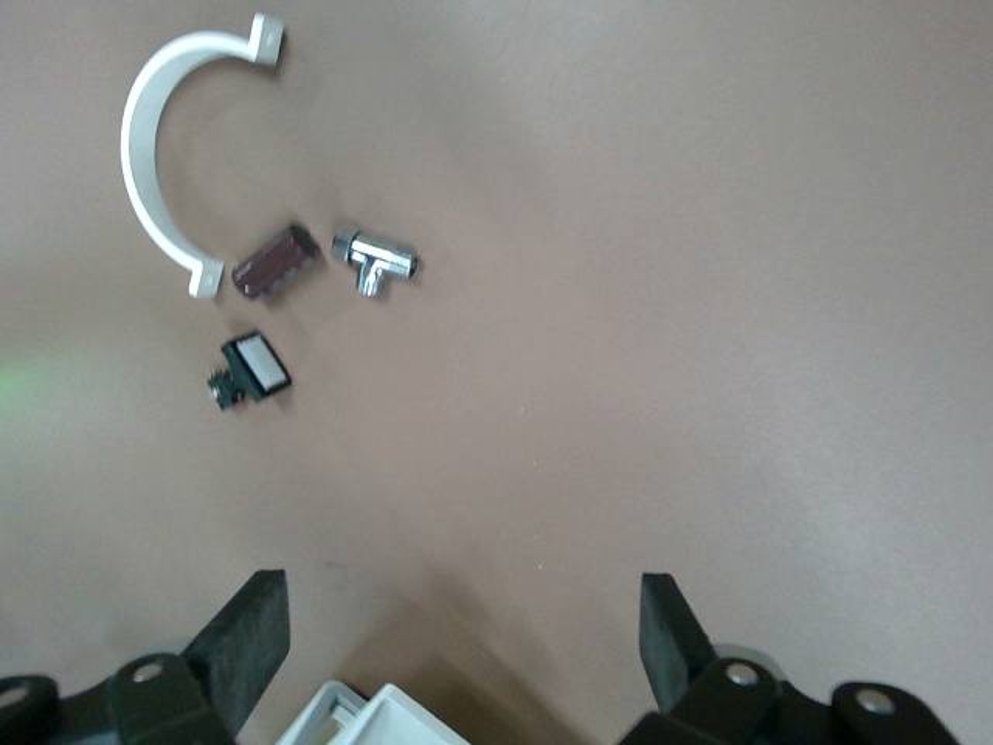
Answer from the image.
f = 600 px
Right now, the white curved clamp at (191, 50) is 428 millimeters from the gripper tips.
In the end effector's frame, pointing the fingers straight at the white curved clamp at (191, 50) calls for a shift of 203 millimeters to the left and 265 millimeters up.
